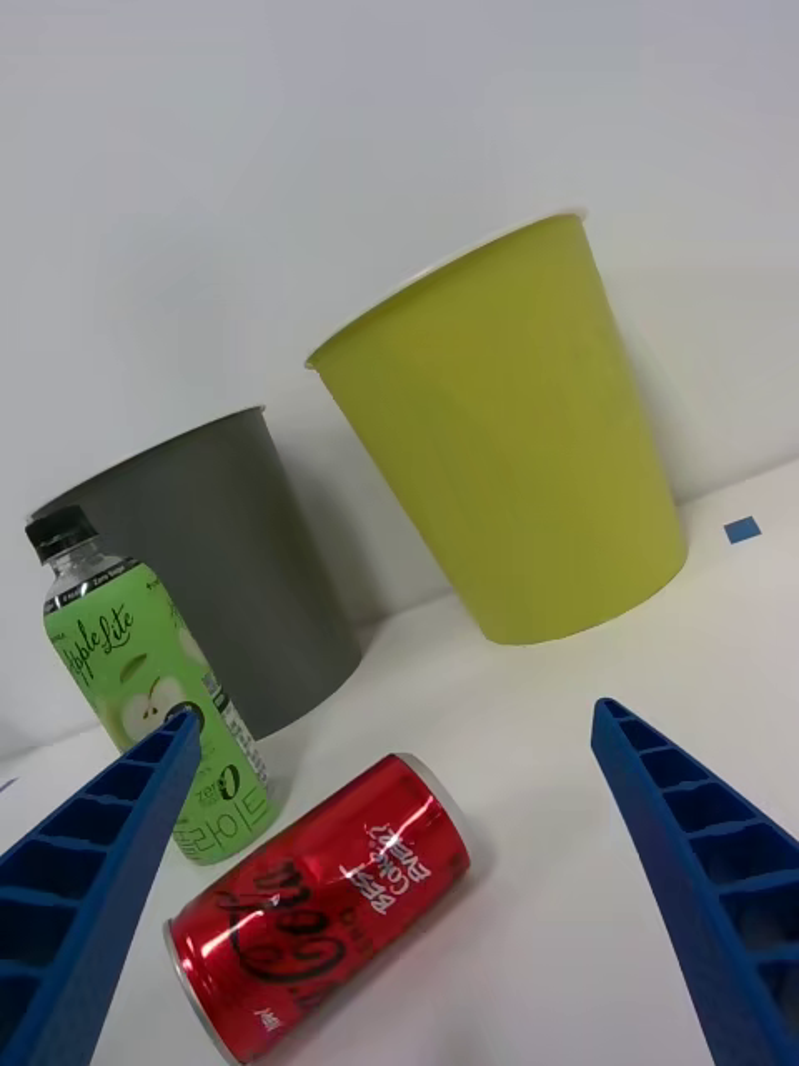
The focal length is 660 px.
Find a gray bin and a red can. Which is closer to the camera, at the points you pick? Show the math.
Gray bin: pixel (220, 520), depth ≈ 46.7 cm
Red can: pixel (257, 953), depth ≈ 21.0 cm
Comparison: 21.0 < 46.7
Closer to the camera: red can
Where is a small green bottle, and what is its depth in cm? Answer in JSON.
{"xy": [124, 638], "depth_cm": 33.0}
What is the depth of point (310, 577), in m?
0.525
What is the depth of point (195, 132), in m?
0.548
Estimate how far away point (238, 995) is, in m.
0.205
